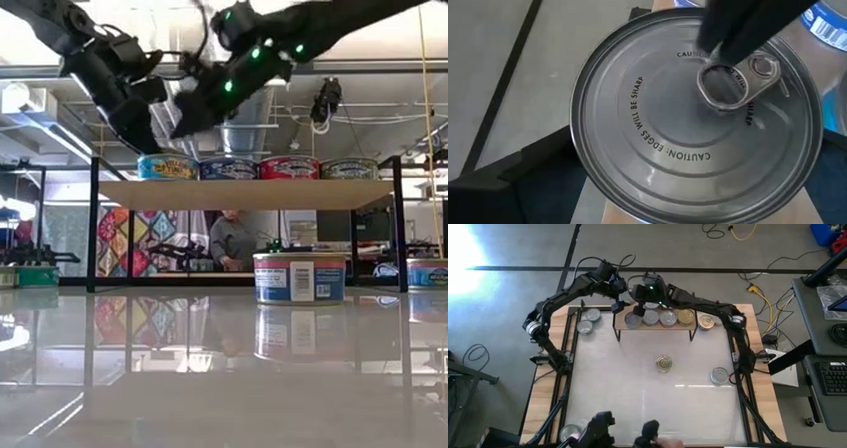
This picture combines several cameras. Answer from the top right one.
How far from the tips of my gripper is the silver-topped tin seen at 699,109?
roughly 1.1 inches
